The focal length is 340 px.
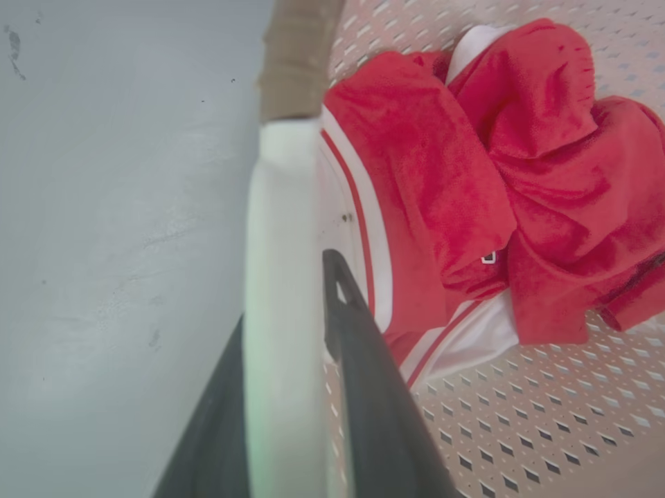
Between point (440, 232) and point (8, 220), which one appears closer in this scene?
point (440, 232)

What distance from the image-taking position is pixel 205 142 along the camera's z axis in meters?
0.321

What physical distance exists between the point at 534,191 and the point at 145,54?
33.3 centimetres

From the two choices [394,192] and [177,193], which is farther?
[177,193]

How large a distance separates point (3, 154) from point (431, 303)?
394mm

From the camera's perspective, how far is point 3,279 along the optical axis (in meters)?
0.314

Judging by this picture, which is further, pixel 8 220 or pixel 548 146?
pixel 8 220

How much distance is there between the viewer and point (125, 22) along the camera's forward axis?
27.9 cm

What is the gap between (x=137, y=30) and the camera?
0.282m

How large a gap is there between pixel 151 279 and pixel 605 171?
1.243 ft

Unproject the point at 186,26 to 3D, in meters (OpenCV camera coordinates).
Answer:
(-0.131, -0.201, 0.289)

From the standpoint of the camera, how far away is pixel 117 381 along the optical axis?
35.8cm

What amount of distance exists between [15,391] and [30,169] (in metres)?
0.233

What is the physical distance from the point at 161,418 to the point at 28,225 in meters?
0.247

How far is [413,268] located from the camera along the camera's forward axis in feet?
0.628

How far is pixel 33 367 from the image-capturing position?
0.333m

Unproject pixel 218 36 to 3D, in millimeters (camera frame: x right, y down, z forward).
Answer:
(-104, -195, 295)

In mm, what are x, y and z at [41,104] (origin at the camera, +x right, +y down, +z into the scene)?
(-266, -132, 285)

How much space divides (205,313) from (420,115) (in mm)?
291

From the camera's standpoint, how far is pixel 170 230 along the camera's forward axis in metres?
0.336

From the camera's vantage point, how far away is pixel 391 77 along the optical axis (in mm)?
198
